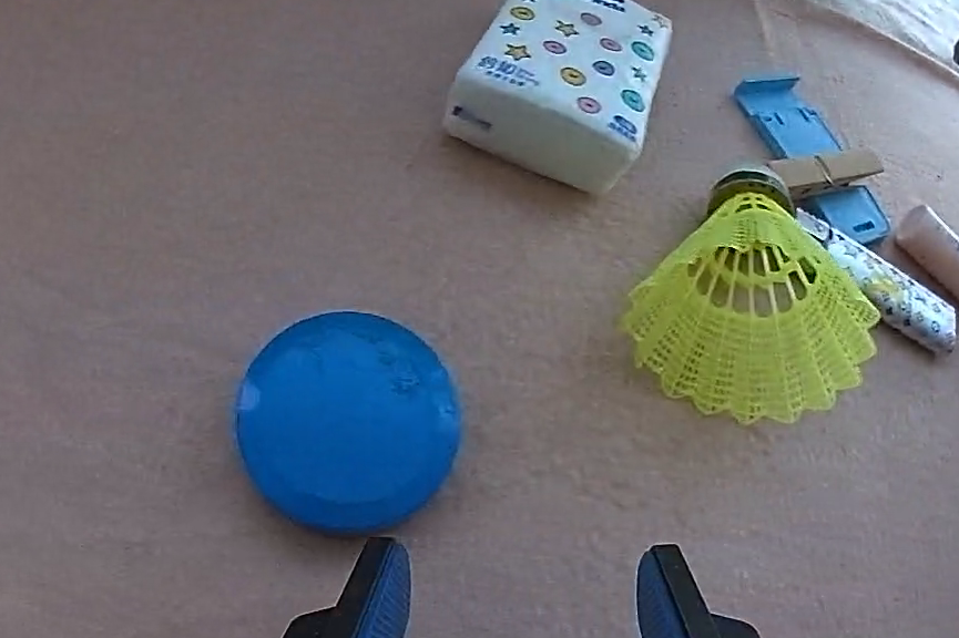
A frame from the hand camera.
Q: Shove the yellow shuttlecock located at (751, 325) away from the round blue lid located at (344, 404): does it go left or right in this picture?
A: Right
Q: If the yellow shuttlecock located at (751, 325) were pushed sideways until it fit snugly against the round blue lid located at (344, 404), which way would it travel in the photo, left or right?
A: Left
